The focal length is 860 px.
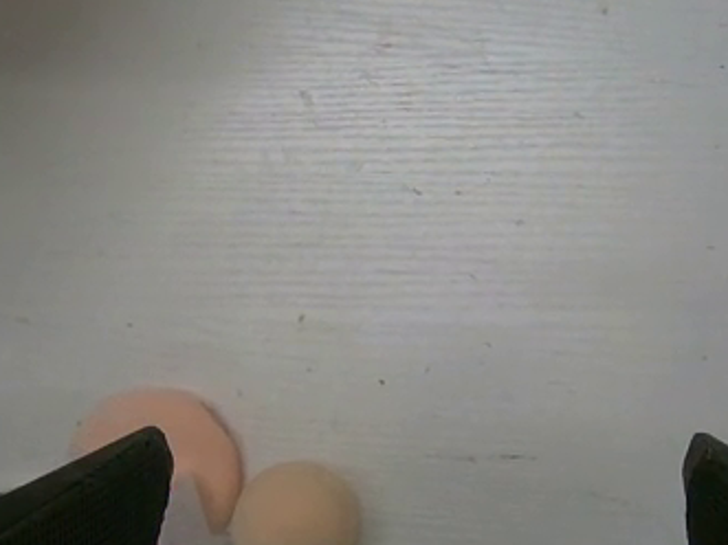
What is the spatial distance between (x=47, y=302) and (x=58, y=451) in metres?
0.053

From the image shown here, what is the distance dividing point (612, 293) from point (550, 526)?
8.3cm

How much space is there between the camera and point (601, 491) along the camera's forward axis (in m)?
0.284

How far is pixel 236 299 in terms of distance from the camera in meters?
0.308

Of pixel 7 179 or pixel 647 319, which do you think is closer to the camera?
pixel 647 319

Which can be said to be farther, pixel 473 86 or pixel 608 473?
pixel 473 86

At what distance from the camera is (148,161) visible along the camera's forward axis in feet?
1.041

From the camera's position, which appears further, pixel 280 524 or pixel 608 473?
pixel 608 473

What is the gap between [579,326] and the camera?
0.291 meters

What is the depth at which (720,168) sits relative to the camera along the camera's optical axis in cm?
29.0

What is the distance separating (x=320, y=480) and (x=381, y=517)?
0.121ft

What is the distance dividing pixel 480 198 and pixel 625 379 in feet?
0.262

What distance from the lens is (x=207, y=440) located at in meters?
0.292

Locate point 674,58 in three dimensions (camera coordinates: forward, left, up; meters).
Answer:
(0.297, -0.108, 0.074)

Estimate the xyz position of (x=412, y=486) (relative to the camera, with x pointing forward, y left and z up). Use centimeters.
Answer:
(29.2, -1.7, -7.4)

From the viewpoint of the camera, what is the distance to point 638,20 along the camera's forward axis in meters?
0.300

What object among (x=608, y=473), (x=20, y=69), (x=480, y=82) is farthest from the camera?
(x=20, y=69)

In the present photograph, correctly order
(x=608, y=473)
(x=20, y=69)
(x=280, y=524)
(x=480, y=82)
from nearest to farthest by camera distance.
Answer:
(x=280, y=524)
(x=608, y=473)
(x=480, y=82)
(x=20, y=69)

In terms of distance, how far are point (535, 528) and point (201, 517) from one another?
111mm

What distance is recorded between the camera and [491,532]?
0.942ft

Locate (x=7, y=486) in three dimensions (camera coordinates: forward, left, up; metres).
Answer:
(0.311, 0.125, -0.076)

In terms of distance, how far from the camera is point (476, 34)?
12.08 inches

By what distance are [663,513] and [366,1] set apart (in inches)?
8.11
